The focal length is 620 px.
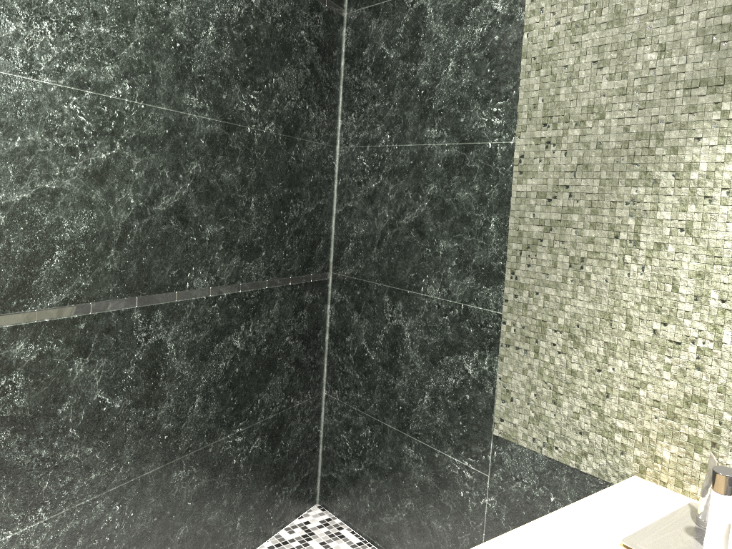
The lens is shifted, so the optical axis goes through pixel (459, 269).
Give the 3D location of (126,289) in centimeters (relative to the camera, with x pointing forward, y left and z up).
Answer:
(176, 94, -5)

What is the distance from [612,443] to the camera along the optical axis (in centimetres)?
172

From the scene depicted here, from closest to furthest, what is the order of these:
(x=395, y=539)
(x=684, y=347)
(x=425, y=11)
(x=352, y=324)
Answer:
1. (x=684, y=347)
2. (x=425, y=11)
3. (x=395, y=539)
4. (x=352, y=324)

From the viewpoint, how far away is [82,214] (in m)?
1.61

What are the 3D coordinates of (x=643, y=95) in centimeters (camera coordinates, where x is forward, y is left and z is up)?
(164, -48, 46)

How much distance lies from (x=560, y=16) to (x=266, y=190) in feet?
3.92

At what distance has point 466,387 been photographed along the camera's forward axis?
2.15m

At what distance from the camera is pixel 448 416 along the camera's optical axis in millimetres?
2218

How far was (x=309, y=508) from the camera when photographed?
2817 mm

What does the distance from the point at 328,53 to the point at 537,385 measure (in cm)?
161

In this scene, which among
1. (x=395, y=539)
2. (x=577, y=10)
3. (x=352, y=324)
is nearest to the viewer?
(x=577, y=10)

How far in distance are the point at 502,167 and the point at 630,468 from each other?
0.98 metres

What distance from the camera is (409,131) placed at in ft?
7.74

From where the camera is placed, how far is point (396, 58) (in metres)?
2.41

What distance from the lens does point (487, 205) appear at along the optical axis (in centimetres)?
207

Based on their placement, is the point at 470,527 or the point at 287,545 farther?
the point at 287,545

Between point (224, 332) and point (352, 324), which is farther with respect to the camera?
point (352, 324)

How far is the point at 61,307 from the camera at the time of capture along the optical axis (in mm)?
1587

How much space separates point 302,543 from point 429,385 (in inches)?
35.5

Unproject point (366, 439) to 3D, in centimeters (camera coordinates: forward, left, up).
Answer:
(259, 39, -70)

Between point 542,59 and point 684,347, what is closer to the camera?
point 684,347

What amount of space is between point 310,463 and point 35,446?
1359 millimetres

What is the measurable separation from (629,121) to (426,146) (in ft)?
2.77
